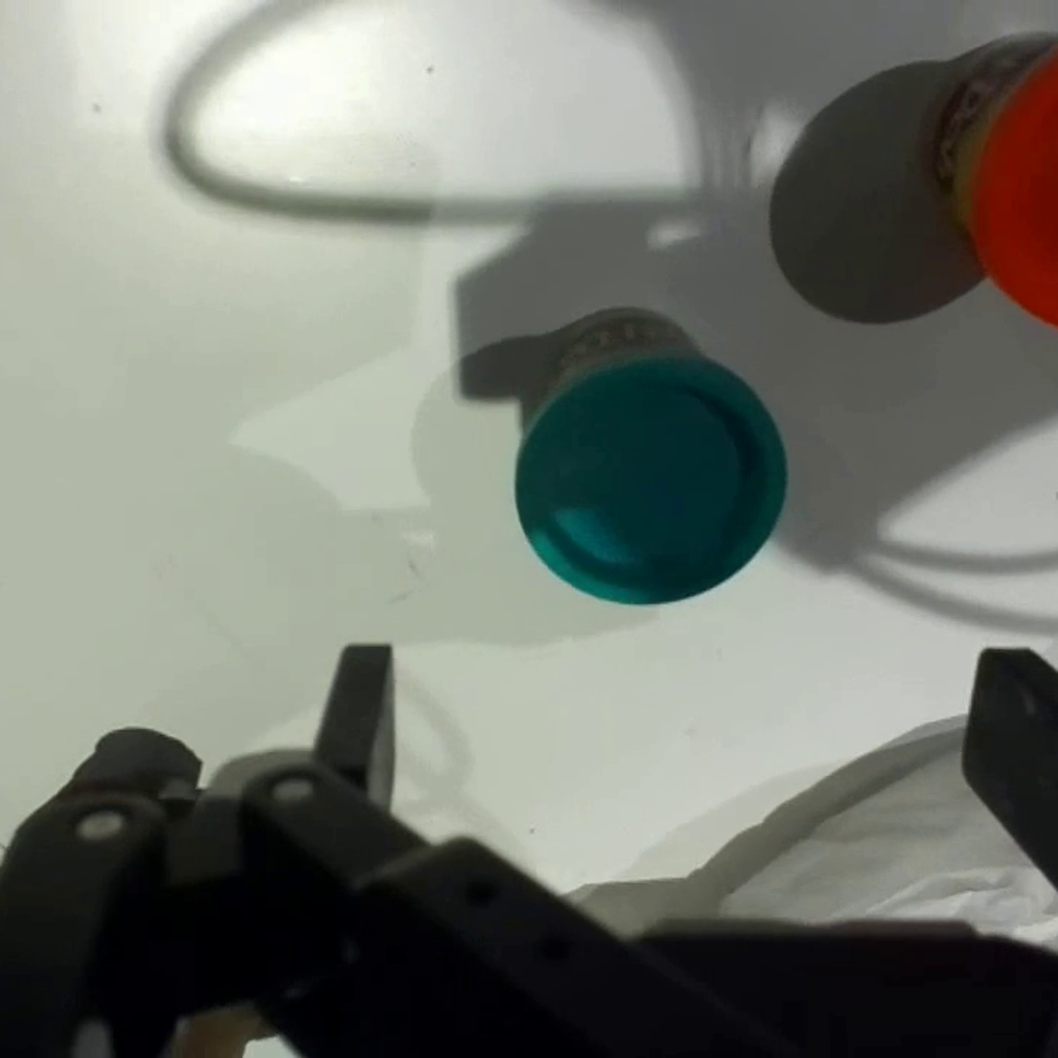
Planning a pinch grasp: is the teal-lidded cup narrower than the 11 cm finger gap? Yes
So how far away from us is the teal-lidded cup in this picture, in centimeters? Around 21 cm
